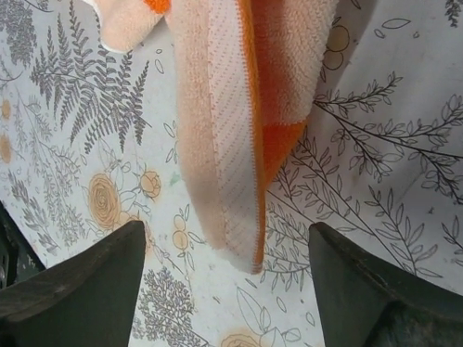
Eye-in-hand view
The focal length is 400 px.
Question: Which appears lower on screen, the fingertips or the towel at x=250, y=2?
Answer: the fingertips

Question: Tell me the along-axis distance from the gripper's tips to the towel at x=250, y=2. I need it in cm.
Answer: 3.2 centimetres

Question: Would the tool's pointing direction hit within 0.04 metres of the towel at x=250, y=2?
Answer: no

